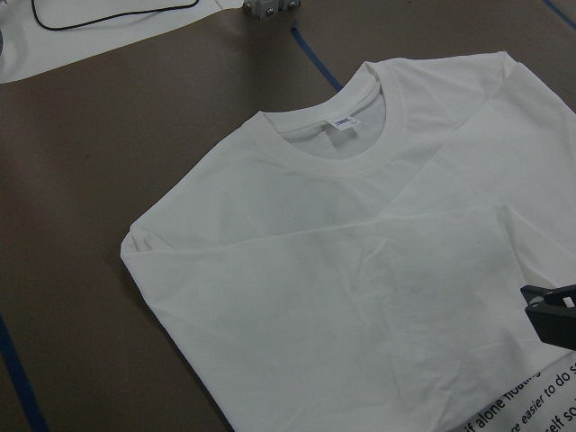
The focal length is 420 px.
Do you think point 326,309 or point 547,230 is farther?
point 547,230

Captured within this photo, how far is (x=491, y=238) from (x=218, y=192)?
0.914 feet

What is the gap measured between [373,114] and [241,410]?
33.5 cm

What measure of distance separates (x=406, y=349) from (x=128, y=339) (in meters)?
0.232

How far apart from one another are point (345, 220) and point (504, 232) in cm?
16.7

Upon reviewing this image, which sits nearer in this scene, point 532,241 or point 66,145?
point 66,145

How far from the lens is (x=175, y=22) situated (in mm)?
637

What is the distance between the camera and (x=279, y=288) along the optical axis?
37.0cm

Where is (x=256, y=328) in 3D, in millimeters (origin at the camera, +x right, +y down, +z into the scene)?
(-26, 92, 352)

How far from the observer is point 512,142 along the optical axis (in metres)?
0.485

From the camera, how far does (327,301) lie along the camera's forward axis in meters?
0.371

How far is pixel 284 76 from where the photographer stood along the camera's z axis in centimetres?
48.2

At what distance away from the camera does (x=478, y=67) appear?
53.6 centimetres

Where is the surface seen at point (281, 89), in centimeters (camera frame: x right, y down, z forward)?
(-0.8, -14.5, 47.2)

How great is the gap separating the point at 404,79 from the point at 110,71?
1.101 feet

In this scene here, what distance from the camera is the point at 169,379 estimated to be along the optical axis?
12.87 inches

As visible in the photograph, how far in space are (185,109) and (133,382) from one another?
26.9 centimetres

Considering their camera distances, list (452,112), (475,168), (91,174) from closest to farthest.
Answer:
(91,174) < (475,168) < (452,112)

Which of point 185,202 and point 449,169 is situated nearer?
point 185,202

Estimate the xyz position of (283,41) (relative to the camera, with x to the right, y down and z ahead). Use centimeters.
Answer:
(-0.6, -21.3, 50.5)

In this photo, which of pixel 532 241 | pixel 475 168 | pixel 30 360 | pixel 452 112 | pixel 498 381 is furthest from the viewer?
pixel 452 112

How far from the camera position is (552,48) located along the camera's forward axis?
1.901ft

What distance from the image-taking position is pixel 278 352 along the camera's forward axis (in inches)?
13.63
